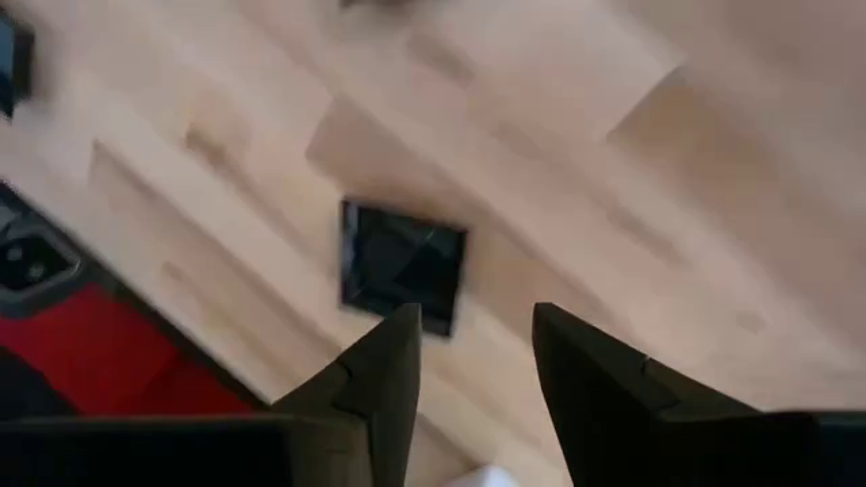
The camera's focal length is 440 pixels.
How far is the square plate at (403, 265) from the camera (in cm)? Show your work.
Physical size ~ 6.7 cm
Edge pixels: (340, 253), (459, 285)
Apparent size = sqrt((459 - 340)**2 + (285 - 253)**2) = 123 px
Distance from the camera = focal length * physical size / apparent size = 440 * 6.7 / 123 = 24.0 cm
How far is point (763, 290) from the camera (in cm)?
17.3
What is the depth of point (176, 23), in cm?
21.2
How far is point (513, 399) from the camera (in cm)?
24.1
